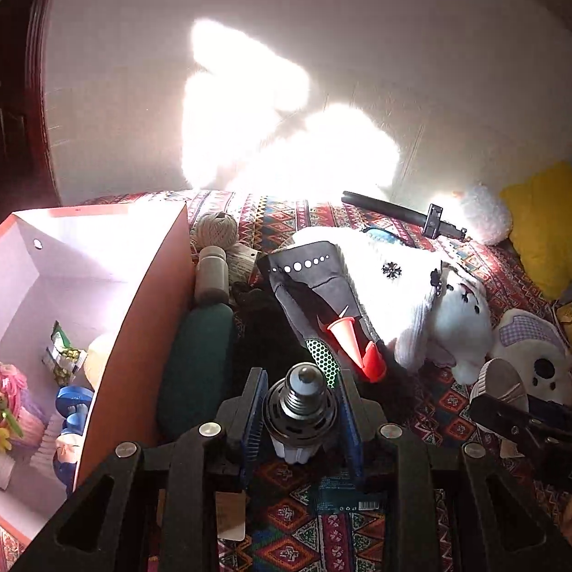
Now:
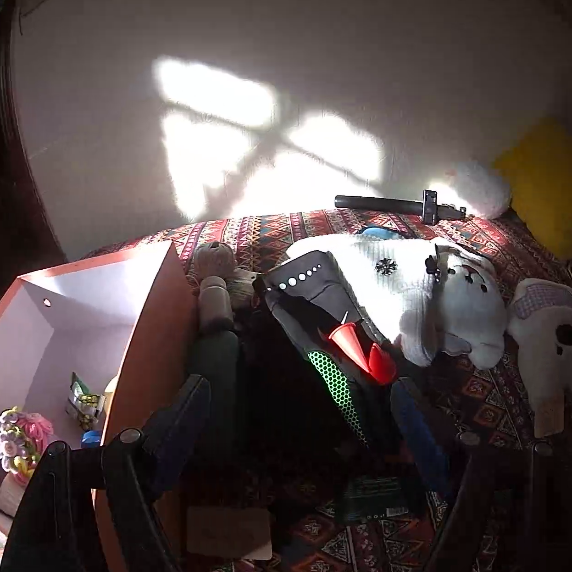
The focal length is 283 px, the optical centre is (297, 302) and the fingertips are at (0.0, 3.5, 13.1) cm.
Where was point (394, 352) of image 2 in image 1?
[386, 353]
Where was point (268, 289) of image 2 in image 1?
[273, 270]
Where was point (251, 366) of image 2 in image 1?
[239, 343]
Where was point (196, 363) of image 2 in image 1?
[187, 332]
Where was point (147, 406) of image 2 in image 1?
[136, 371]
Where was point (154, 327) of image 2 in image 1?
[155, 289]
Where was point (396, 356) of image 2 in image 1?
[387, 357]
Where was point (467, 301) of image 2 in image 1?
[459, 318]
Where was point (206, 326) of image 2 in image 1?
[201, 295]
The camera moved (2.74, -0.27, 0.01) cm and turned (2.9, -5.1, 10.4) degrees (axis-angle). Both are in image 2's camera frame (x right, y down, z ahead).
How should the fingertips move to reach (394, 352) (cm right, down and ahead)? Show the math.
In image 1: (386, 353)
Lens distortion: small
Corrected for the turn = (386, 353) rotated by (-2.9, 5.1, -10.4) degrees = (425, 350)
Disparity in x = 425 - 394 = 31 px
Pixels from centre = 425 - 297 = 128 px
Depth = (focal length · move right - pixels from centre · move ahead) / disparity = (283 · 2.74 - 128 · 0.01) / 31 = (775.42 - 1.28) / 31 = 774.14 / 31 = 25.0 cm
Right of the camera ≈ 9.0 cm
Down from the camera ≈ 4.6 cm
Offset = (right, down, depth) - fingertips = (9.0, 4.6, 25.0) - (0.0, 3.5, 13.1) = (9.0, 1.1, 11.9) cm
Between the fingers? no
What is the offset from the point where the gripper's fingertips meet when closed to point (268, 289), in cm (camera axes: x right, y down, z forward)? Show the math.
In image 1: (273, 270)
Lens distortion: small
Corrected for the turn = (273, 270) rotated by (-2.9, 5.1, -10.4) degrees = (294, 287)
Disparity in x = 294 - 268 = 26 px
Pixels from centre = 294 - 297 = -3 px
Depth = (focal length · move right - pixels from centre · move ahead) / disparity = (283 · 2.74 - (-3) · 0.01) / 26 = (775.42 - (-0.03)) / 26 = 775.45 / 26 = 29.8 cm
Right of the camera = (x - centre x) · depth / focal length = (268 - 297) · 29.8 / 283 = -3.1 cm
Down from the camera = (y - centre y) · depth / focal length = (289 - 302) · 29.8 / 283 = -1.4 cm
Offset = (right, down, depth) - fingertips = (-3.1, -1.4, 29.8) - (0.0, 3.5, 13.1) = (-3.1, -4.9, 16.7) cm
Between the fingers? no
